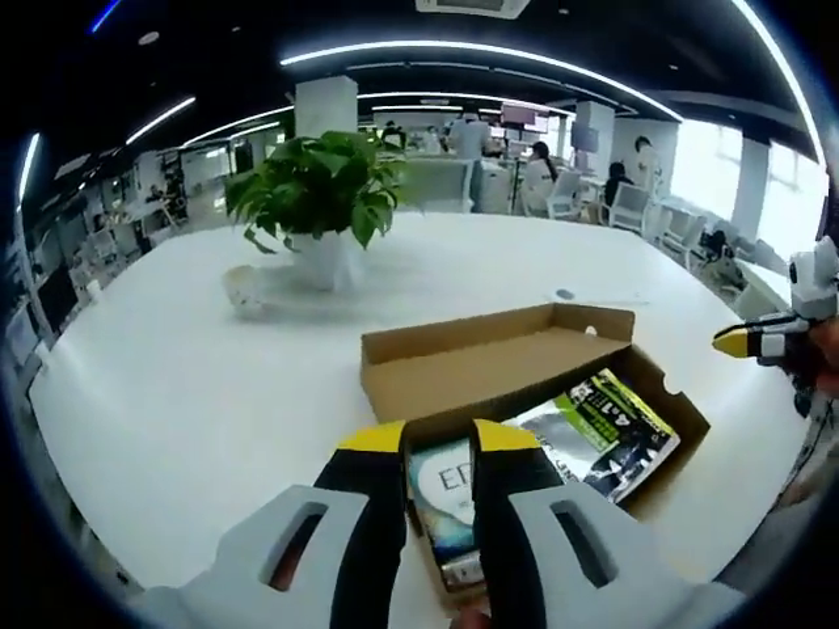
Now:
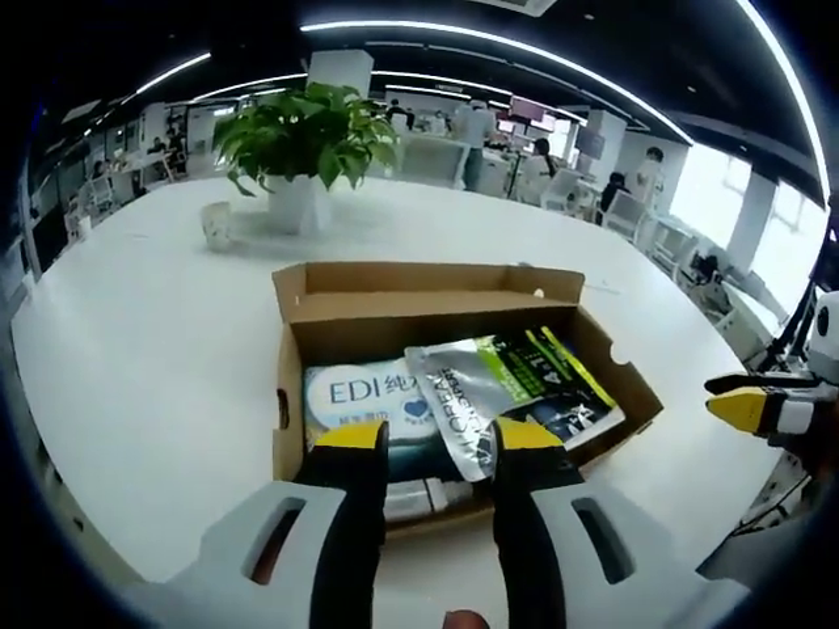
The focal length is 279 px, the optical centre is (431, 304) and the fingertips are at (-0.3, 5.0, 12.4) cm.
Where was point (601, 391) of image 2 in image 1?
[659, 421]
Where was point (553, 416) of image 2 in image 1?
[628, 455]
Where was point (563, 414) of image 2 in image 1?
[635, 452]
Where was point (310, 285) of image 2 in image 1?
[373, 355]
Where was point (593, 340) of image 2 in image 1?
[647, 374]
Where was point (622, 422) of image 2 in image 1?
[678, 445]
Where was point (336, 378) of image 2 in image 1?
[443, 464]
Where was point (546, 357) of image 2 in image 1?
[613, 400]
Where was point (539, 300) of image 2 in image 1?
[594, 341]
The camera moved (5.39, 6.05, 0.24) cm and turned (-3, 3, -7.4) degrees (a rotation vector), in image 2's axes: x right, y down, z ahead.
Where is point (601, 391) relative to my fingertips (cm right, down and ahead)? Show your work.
In image 1: (659, 421)
Lens distortion: too large to triangulate
Depth by eye ≈ 21.2 cm
Right of the camera ≈ 15.5 cm
Down from the camera ≈ 8.0 cm
From the fingertips = (right, down, depth) − fingertips = (15.5, 8.0, 21.2) − (-0.3, 5.0, 12.4) = (15.8, 3.0, 8.8) cm
Between the fingers? no
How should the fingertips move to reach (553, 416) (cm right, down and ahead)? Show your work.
In image 1: (628, 455)
Lens distortion: too large to triangulate
Depth by eye ≈ 18.6 cm
Right of the camera ≈ 9.3 cm
Down from the camera ≈ 8.5 cm
From the fingertips = (right, down, depth) − fingertips = (9.3, 8.5, 18.6) − (-0.3, 5.0, 12.4) = (9.6, 3.5, 6.2) cm
Between the fingers? no
